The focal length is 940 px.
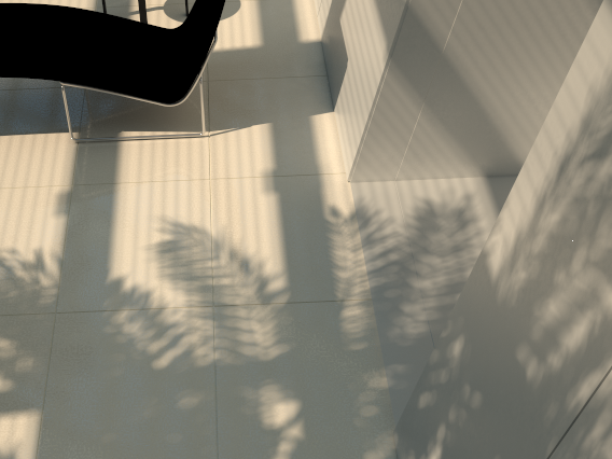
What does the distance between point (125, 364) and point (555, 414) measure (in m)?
2.36

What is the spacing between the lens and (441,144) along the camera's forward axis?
18.8 ft

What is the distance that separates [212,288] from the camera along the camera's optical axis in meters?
5.04

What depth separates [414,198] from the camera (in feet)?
18.7

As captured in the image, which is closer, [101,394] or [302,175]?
[101,394]

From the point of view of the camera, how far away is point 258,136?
20.3ft

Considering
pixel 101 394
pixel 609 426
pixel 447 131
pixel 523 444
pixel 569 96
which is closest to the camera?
pixel 609 426

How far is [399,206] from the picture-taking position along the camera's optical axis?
5630 mm

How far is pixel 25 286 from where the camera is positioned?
5.01m

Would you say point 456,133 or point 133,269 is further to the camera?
point 456,133

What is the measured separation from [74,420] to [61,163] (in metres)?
2.15

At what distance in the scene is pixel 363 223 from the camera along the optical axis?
5.49 meters

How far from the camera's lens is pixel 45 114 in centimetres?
637

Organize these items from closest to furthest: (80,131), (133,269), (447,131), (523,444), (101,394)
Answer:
(523,444) < (101,394) < (133,269) < (447,131) < (80,131)

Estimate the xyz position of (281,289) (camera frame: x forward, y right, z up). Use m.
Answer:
(5.03, -0.13, -0.31)

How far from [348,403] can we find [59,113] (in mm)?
3103

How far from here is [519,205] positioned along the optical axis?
340cm

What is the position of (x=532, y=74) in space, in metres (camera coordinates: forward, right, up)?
(5.52, 1.20, 0.78)

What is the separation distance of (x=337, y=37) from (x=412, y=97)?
130 cm

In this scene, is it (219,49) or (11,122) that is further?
(219,49)

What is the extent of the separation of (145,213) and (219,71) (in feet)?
5.35

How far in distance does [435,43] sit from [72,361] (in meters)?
2.51

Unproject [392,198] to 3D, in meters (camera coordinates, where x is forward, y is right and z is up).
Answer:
(5.69, 0.49, 0.16)
